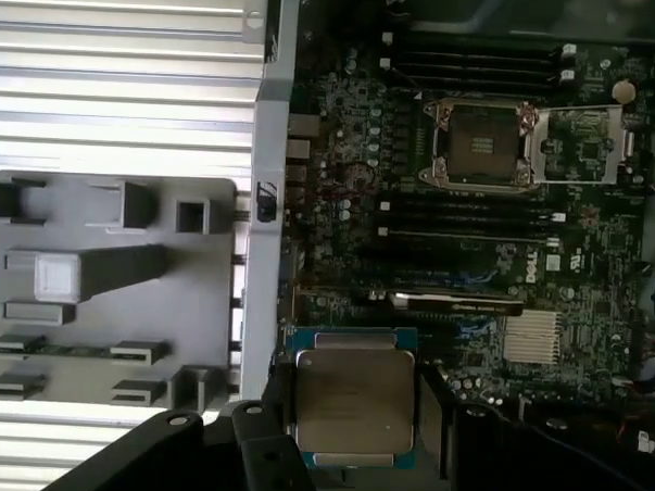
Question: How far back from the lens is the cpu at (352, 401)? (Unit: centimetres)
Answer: I'd say 15.5 cm.

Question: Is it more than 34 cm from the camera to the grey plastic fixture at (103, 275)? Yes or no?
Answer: No.

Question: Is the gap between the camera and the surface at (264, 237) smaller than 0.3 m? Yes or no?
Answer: Yes.

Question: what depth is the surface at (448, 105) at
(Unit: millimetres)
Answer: The surface at (448, 105) sits about 359 mm away.

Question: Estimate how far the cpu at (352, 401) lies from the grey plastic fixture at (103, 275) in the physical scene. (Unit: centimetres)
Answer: About 19.6 cm.

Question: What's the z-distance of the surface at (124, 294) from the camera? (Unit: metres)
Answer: Its depth is about 0.382 m.

